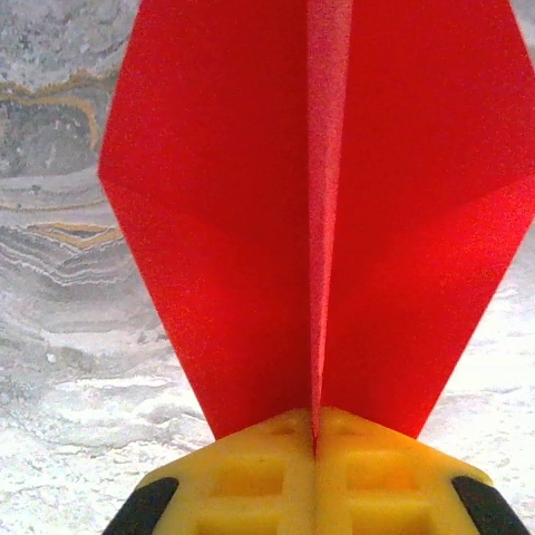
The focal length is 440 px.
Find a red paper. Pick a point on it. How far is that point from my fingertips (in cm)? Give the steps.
Where the fingertips would meet: at (312, 432), depth: about 9.3 cm
Red paper: at (329, 172), depth: about 7.8 cm
Forward = object depth - fingertip depth = 7.8 - 9.3 = -1.5 cm
Right of the fingertips: about 0.3 cm
Down from the fingertips: about -5.2 cm
Straight-line distance = sqrt(forward^2 + right^2 + down^2) = sqrt((-1.5)^2 + 0.3^2 + (-5.2)^2) = 5.4 cm
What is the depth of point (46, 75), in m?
0.12
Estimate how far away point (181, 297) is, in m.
0.09
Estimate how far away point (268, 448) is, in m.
0.07
